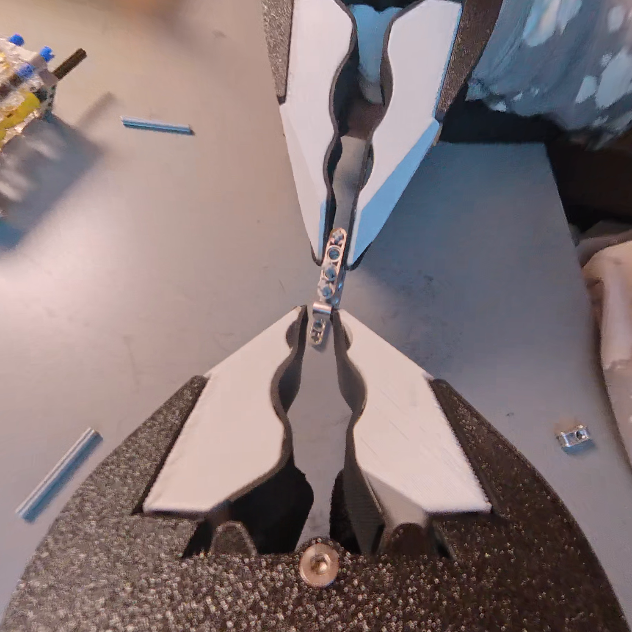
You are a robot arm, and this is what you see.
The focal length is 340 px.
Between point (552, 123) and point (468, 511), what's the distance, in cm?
36.8
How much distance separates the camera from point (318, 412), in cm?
17.8
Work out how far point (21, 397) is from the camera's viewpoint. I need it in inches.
6.1
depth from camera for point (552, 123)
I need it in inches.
12.2
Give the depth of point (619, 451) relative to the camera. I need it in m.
0.205
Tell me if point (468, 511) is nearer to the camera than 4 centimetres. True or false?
False.
